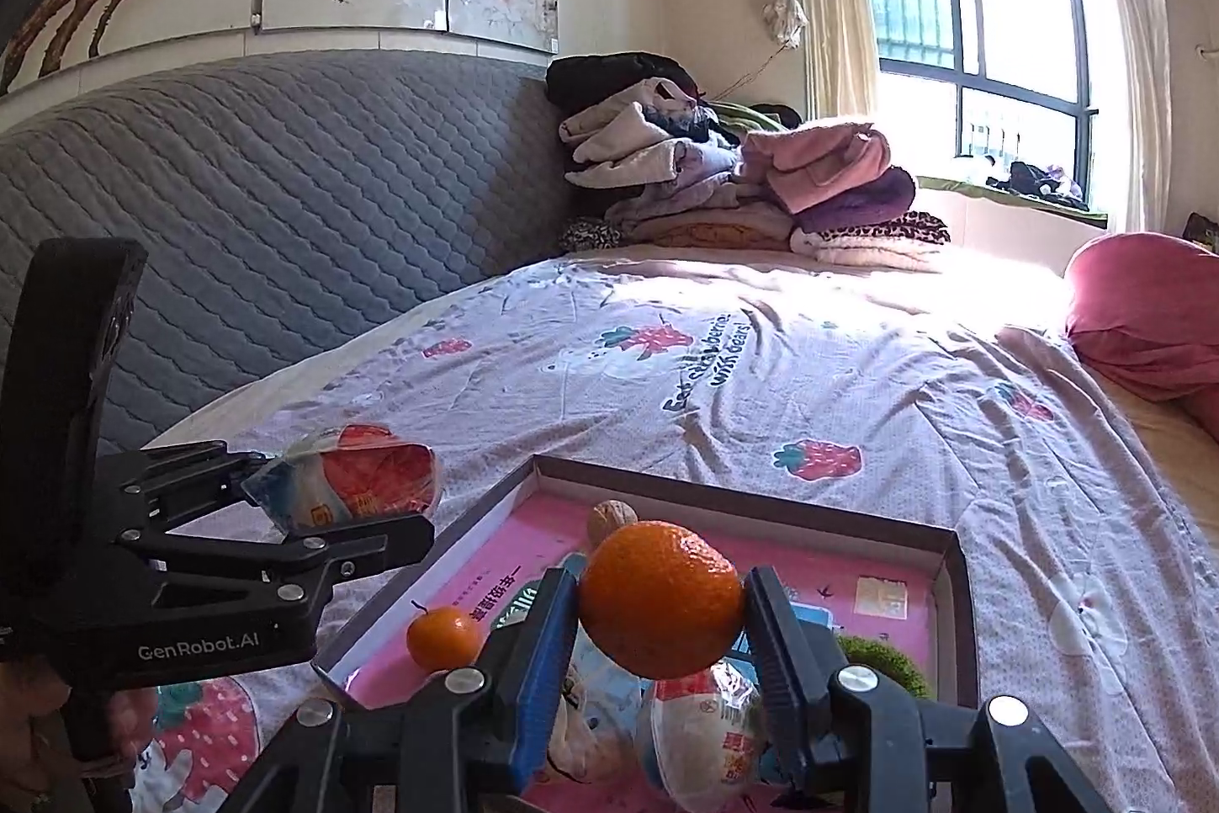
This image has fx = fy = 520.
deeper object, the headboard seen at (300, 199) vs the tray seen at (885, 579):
headboard
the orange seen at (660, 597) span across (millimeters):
37
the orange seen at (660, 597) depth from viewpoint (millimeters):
105
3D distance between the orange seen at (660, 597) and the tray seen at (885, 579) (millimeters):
236
